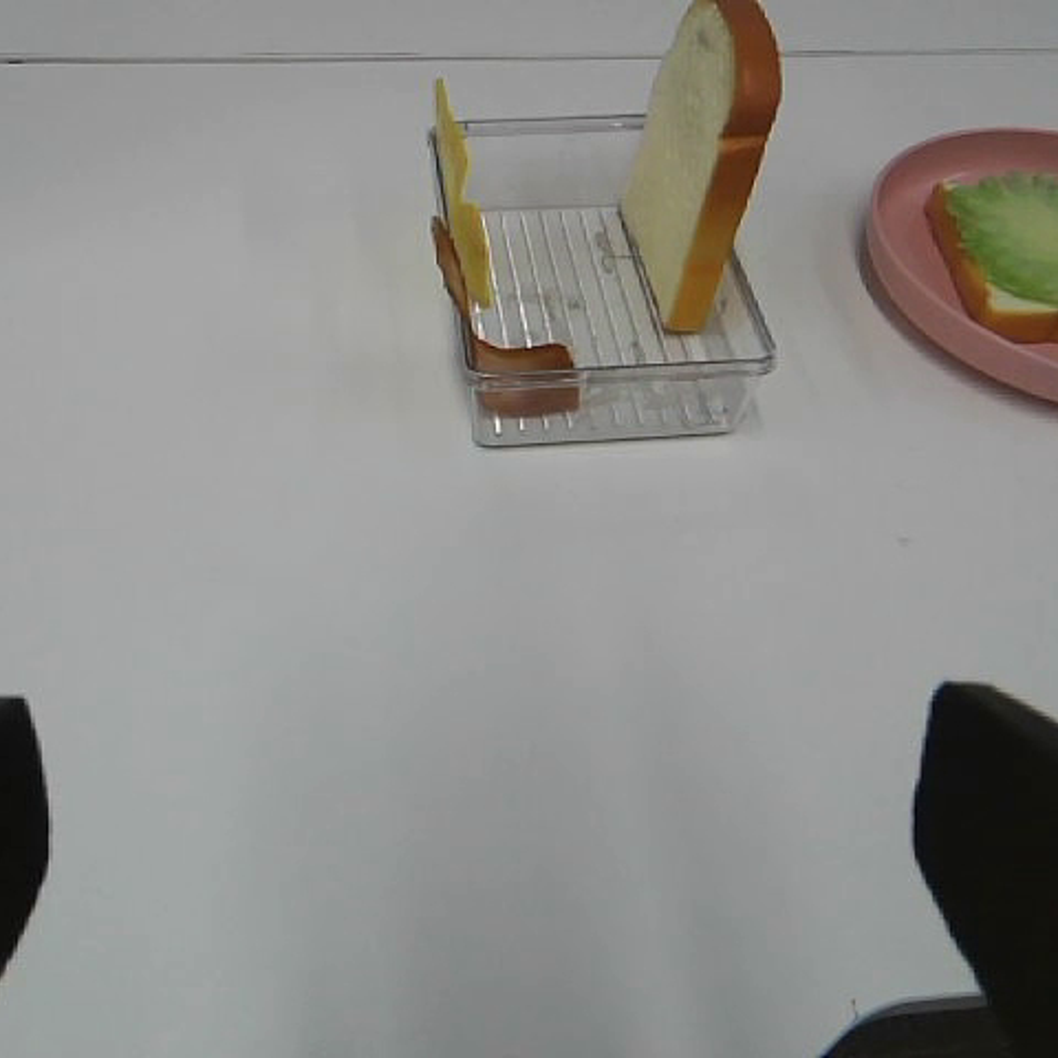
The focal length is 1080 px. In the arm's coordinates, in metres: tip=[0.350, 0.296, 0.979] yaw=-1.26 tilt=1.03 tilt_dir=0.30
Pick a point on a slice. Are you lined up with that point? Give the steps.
Slice: pixel (713, 109)
Spot straight below the gripper: below the image
Offset right in the image: about 0.108 m
Offset up in the image: about 0.365 m
Image right, in the arm's axes = (cos(yaw), sin(yaw)) = (cos(-1.26), sin(-1.26)) = (0.306, -0.952)
Image up, in the arm's axes = (-sin(yaw), cos(yaw)) = (0.952, 0.306)
Move = offset right * image right + offset up * image up = 0.108 * (0.306, -0.952) + 0.365 * (0.952, 0.306) = (0.381, 0.009) m
Goal = tip + move = (0.350, 0.296) + (0.381, 0.009) = (0.731, 0.305) m
Distance to move = sqrt(0.381^2 + 0.009^2) = 0.381 m
Lined up (within 0.02 m)? 0.381 >= 0.02, so no
